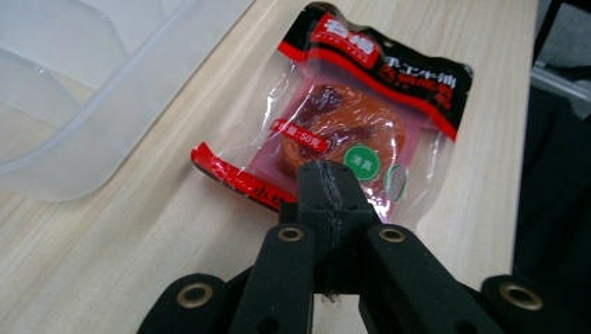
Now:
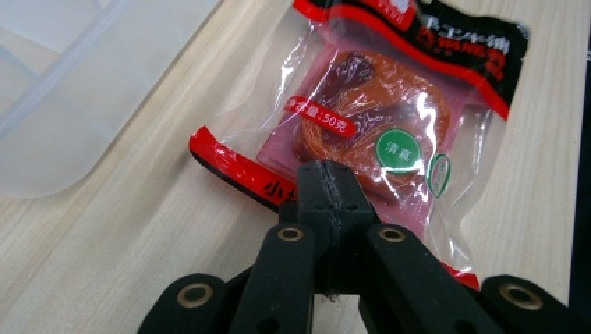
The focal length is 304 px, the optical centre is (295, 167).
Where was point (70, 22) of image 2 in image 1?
[94, 59]
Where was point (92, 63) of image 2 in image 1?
[119, 94]
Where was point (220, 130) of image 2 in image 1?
[217, 146]
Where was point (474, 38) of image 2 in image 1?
[428, 75]
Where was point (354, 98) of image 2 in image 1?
[326, 121]
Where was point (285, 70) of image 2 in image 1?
[270, 99]
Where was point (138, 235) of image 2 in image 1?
[145, 234]
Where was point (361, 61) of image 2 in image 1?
[331, 92]
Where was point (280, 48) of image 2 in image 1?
[267, 81]
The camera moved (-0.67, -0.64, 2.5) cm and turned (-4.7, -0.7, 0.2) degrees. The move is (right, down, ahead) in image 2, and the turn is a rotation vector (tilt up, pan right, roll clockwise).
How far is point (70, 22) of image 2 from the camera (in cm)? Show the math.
Match in image 1: (94, 59)
Lens distortion: small
Corrected for the turn = (94, 59) rotated by (4.7, 0.7, -0.2) degrees = (92, 32)
Disparity in x = 92 - 70 = 22 px
Pixels from centre = 92 - 295 = -203 px
Depth = (focal length * move right - pixels from centre * move ahead) / disparity = (304 * (-0.67) - (-203) * 2.5) / 22 = (-203.68 - (-507.5)) / 22 = 303.82 / 22 = 13.8 cm
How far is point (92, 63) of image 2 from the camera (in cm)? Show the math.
Match in image 1: (119, 94)
Lens distortion: small
Corrected for the turn = (119, 94) rotated by (4.7, 0.7, -0.2) degrees = (120, 68)
Disparity in x = 120 - 92 = 28 px
Pixels from centre = 120 - 295 = -175 px
Depth = (focal length * move right - pixels from centre * move ahead) / disparity = (304 * (-0.67) - (-175) * 2.5) / 28 = (-203.68 - (-437.5)) / 28 = 233.82 / 28 = 8.4 cm
